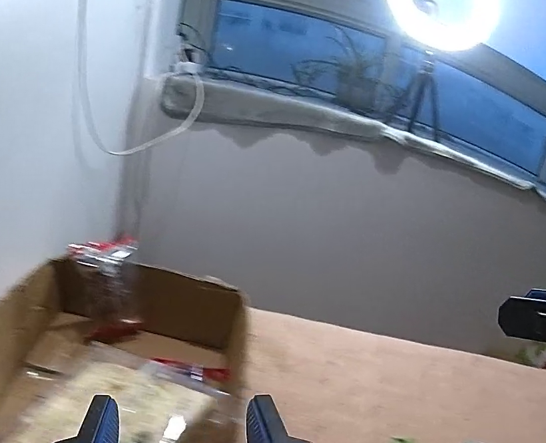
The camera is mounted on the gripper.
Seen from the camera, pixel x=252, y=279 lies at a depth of 0.867 m.
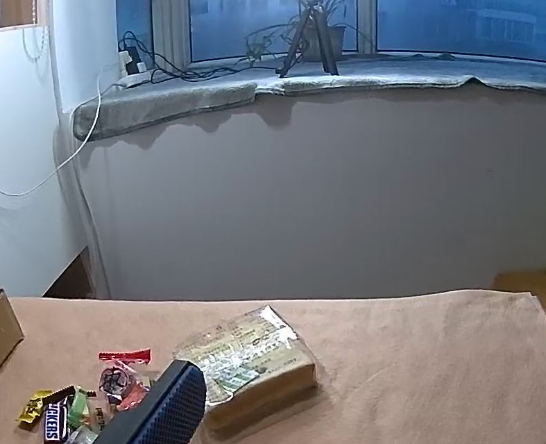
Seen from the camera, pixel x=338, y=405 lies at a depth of 0.324 m.
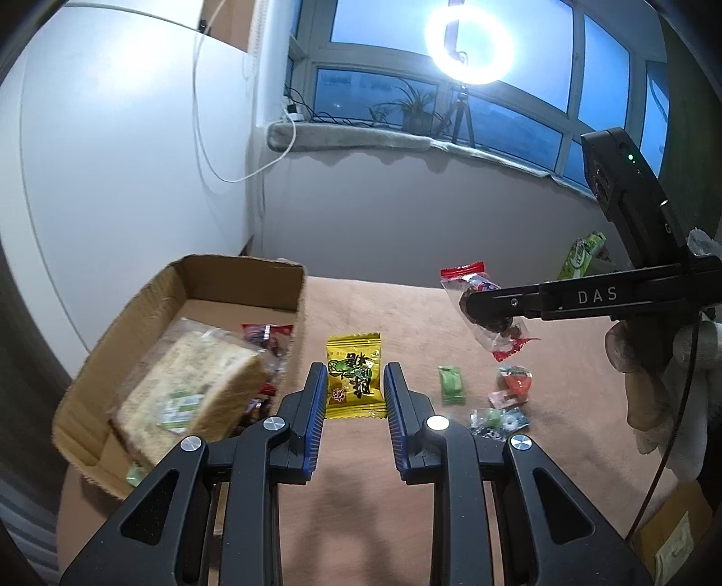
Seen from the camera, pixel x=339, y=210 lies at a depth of 0.738 m.
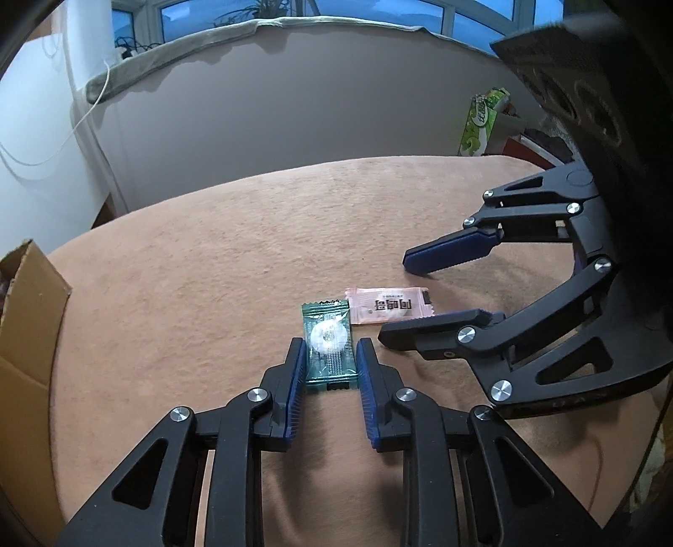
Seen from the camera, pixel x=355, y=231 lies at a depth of 0.178 m.
